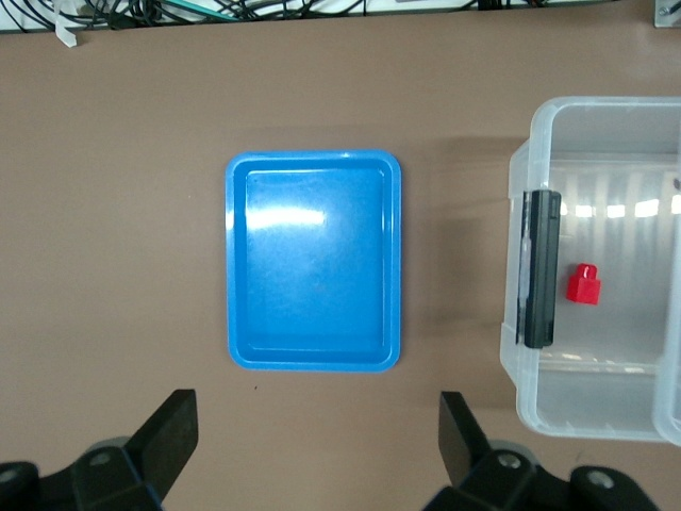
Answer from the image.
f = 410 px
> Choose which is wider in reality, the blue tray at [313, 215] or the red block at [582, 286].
blue tray
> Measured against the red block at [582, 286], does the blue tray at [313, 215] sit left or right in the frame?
left
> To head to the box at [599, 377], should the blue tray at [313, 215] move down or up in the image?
down
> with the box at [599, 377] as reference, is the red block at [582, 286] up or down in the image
up
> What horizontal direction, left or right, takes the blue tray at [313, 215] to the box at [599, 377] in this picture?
right
